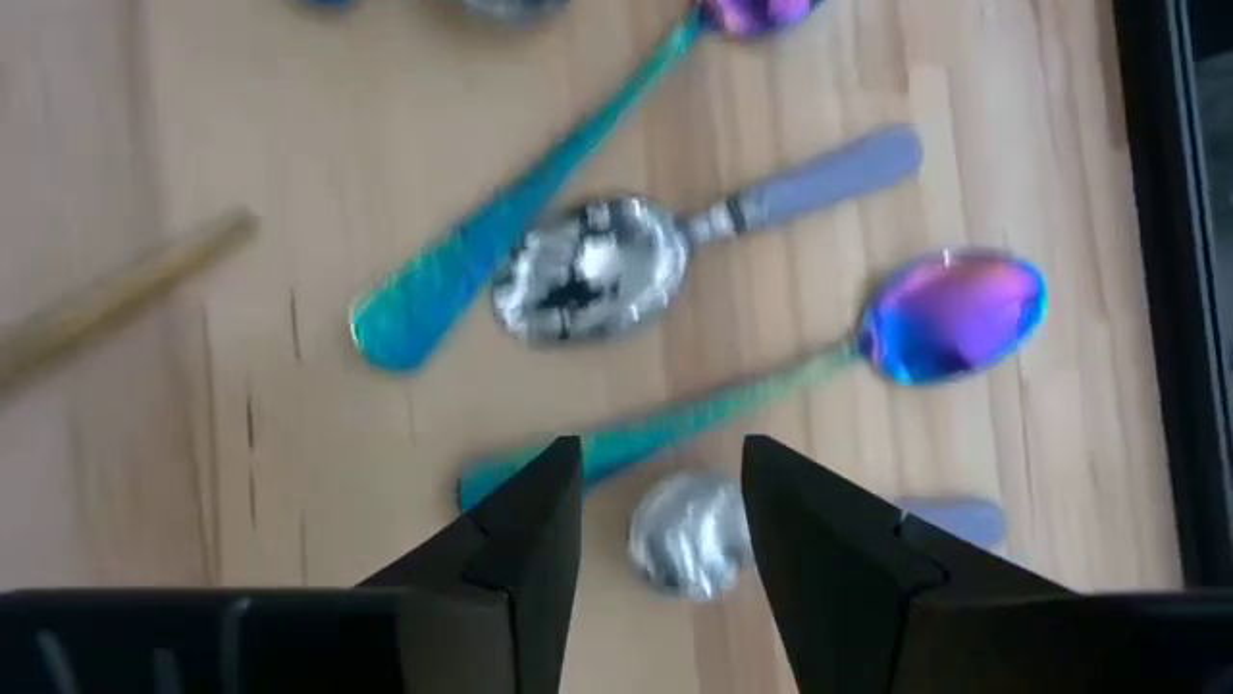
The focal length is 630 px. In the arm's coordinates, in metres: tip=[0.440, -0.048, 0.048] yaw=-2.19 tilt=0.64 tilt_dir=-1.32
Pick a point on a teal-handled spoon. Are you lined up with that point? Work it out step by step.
Teal-handled spoon: at (771, 382)
Where the gripper would land if lowered vertically: (562, 446)
Error right in the picture ≈ 0.067 m
Error up in the picture ≈ 0.018 m
Picture right, in the arm's axes = (cos(yaw), sin(yaw)) = (cos(-2.19), sin(-2.19)) = (-0.580, -0.814)
Picture up, in the arm's axes = (-sin(yaw), cos(yaw)) = (0.814, -0.580)
Move = error right × picture right + error up × picture up = 0.067 × (-0.580, -0.814) + 0.018 × (0.814, -0.580) = (-0.024, -0.065) m
New position = tip + move = (0.440, -0.048) + (-0.024, -0.065) = (0.416, -0.113) m
Length of the move = √((-0.024)² + (-0.065)²) = 0.069 m
Lined up (within 0.02 m)? 0.069 ≥ 0.02, so no
